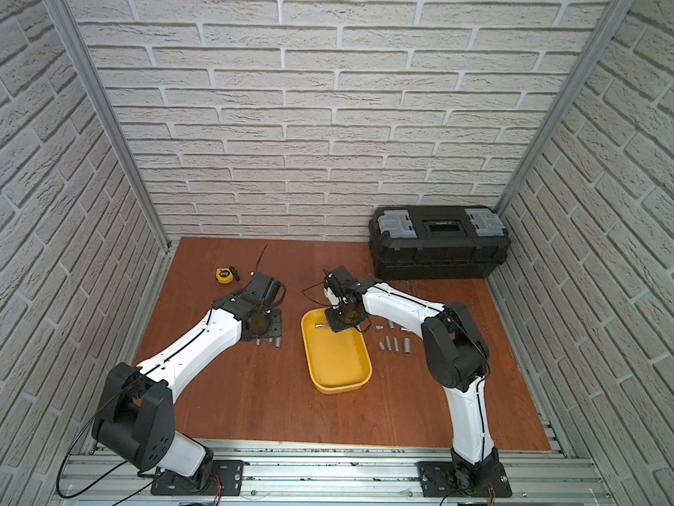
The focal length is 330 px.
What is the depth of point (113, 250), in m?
0.943
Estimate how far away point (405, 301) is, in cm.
64.7
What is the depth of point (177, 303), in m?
1.070
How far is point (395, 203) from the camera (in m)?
1.140
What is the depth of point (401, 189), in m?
1.099
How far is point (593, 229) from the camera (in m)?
0.773
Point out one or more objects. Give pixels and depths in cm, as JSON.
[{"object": "black plastic toolbox", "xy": [406, 242], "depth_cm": 100.7}]
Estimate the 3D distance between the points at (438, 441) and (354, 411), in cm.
21.6
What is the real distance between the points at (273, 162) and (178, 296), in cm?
53.0
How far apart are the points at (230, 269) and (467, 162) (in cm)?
83.1
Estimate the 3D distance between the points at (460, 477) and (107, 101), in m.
1.216
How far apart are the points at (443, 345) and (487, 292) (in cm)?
67.8
